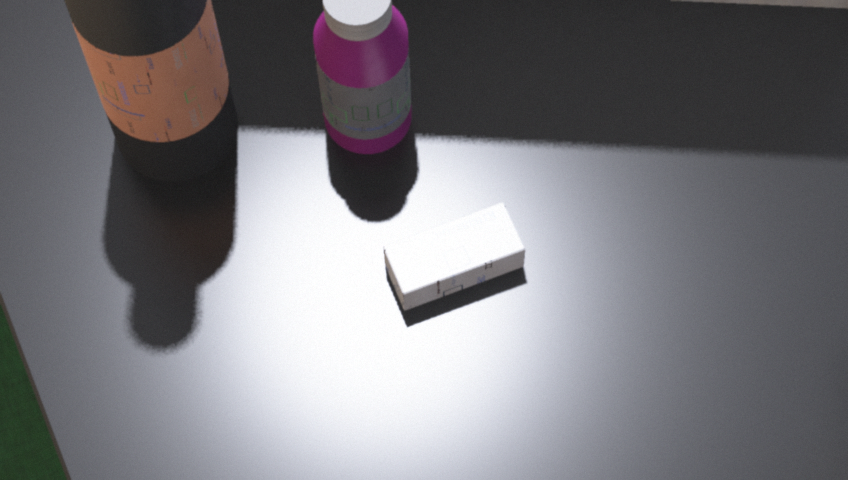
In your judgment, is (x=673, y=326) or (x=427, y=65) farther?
(x=427, y=65)

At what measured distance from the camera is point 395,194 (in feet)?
2.726

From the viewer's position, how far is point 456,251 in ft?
2.608

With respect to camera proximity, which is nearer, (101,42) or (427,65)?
(101,42)

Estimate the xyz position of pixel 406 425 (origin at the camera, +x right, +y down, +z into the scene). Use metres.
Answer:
(-0.008, 0.084, 0.781)

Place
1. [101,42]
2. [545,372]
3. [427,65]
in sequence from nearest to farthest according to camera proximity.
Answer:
[101,42]
[545,372]
[427,65]

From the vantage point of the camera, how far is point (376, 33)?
0.759m

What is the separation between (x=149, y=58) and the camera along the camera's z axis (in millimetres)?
735

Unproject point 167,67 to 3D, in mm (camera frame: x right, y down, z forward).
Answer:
(-110, -74, 745)

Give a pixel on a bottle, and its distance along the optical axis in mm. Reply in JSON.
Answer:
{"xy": [363, 73], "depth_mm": 773}

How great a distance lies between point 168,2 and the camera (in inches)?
27.97

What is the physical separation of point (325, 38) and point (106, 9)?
0.107 m

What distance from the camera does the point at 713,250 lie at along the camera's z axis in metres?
0.815

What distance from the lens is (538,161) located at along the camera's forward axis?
0.837m

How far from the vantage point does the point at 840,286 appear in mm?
806

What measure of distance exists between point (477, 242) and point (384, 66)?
0.302ft

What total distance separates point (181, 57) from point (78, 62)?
13.9cm

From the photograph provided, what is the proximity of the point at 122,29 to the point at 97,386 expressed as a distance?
0.572 feet
